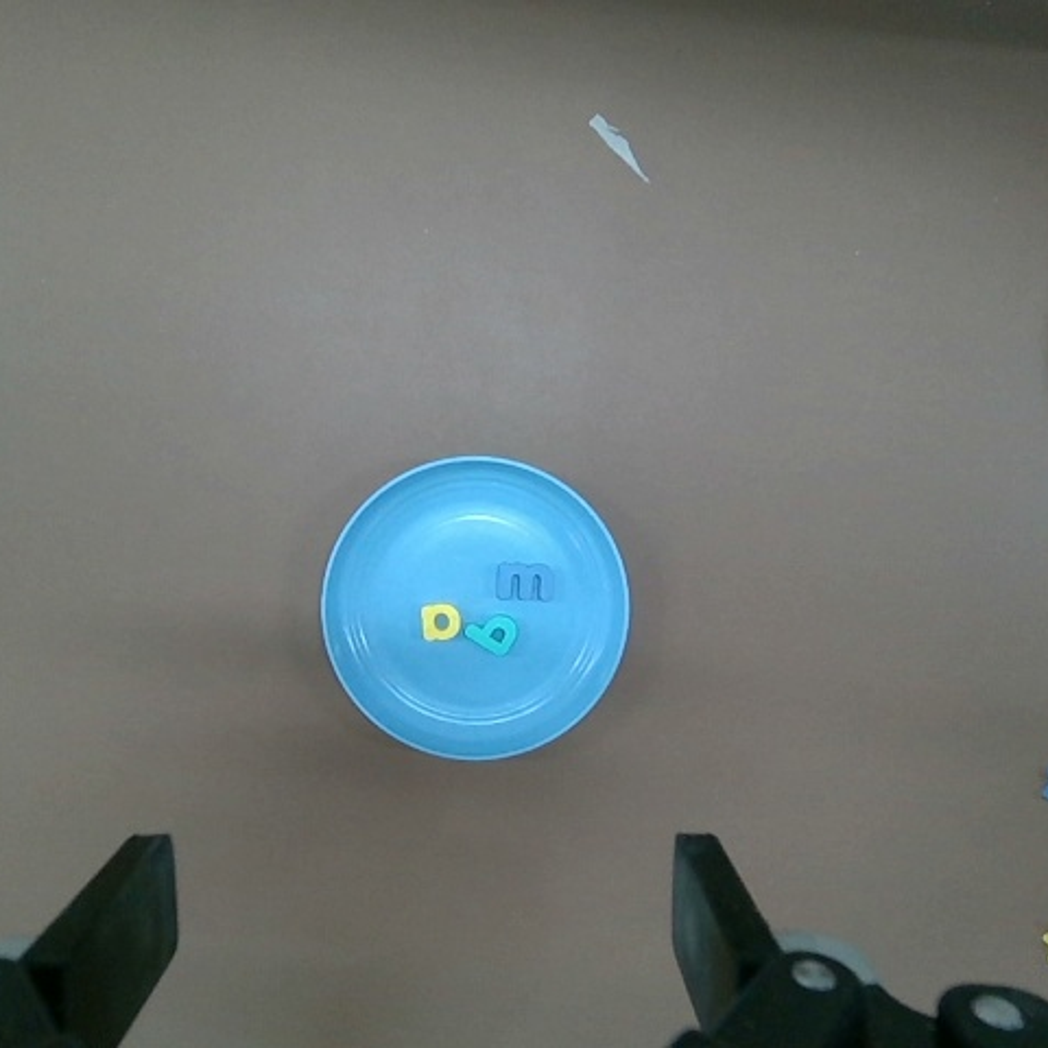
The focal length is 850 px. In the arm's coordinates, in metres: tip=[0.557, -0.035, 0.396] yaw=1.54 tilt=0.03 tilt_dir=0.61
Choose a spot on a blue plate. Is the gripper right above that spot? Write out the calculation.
Blue plate: pixel (477, 588)
Going straight down, the gripper lands at: (455, 561)
Gap right in the image ≈ 0.015 m
Gap up in the image ≈ -0.019 m
Image right, in the arm's axes = (cos(yaw), sin(yaw)) = (cos(1.54), sin(1.54)) = (0.031, 1.000)
Image up, in the arm's axes = (-sin(yaw), cos(yaw)) = (-1.000, 0.031)
Move = gap right × image right + gap up × image up = 0.015 × (0.031, 1.000) + (-0.019) × (-1.000, 0.031) = (0.019, 0.014) m
Goal = tip + move = (0.557, -0.035) + (0.019, 0.014) = (0.576, -0.021) m
Distance to move = √(0.019² + 0.014²) = 0.024 m
Lined up (within 0.02 m)? 0.024 ≥ 0.02, so no
